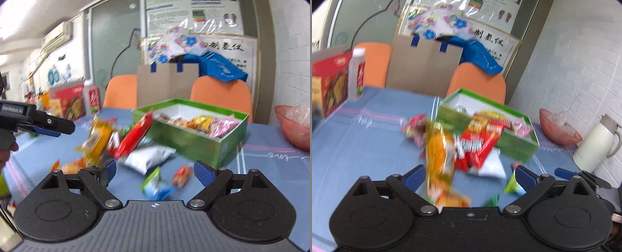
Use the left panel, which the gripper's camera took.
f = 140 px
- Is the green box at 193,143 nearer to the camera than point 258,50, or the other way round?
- The green box at 193,143
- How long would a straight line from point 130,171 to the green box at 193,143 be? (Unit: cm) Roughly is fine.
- 13 cm
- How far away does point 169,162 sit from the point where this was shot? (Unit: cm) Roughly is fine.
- 29 cm
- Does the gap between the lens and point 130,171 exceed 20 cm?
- Yes
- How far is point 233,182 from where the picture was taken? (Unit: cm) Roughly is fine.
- 8 cm
